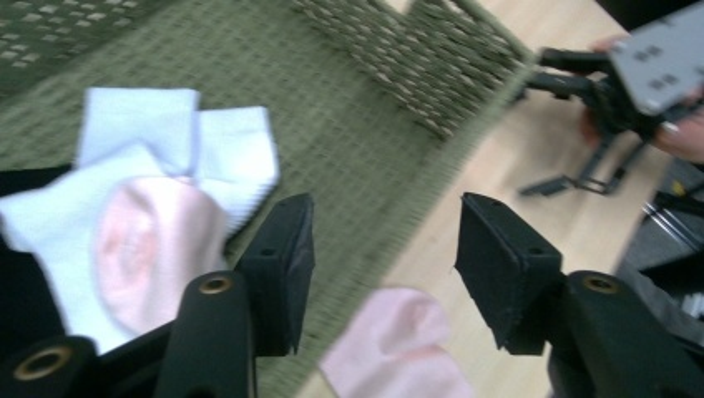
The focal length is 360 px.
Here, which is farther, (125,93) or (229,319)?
(125,93)

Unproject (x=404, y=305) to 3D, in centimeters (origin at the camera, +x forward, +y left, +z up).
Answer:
(27.3, -3.9, -8.1)

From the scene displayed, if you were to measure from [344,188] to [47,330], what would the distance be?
19.7 cm

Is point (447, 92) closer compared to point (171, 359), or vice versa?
point (171, 359)

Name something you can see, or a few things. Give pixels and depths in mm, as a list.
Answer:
- white socks [166, 131]: 242 mm
- pink sock [153, 244]: 184 mm

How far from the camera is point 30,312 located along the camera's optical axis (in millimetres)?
191

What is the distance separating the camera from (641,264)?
124.4 centimetres

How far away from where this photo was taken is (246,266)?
2.81 inches

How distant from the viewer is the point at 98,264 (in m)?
0.190

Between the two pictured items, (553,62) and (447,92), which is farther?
(553,62)

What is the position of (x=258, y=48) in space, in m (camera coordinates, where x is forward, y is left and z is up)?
(0.294, 0.077, 0.124)

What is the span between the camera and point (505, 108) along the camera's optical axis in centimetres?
35.3

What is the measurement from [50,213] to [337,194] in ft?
0.578

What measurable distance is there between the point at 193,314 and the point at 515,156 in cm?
33.9

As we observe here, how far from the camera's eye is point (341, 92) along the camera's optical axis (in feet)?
0.996

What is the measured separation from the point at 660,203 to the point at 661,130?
4.477 feet

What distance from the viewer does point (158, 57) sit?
0.886 ft

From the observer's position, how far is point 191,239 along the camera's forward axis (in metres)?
0.186
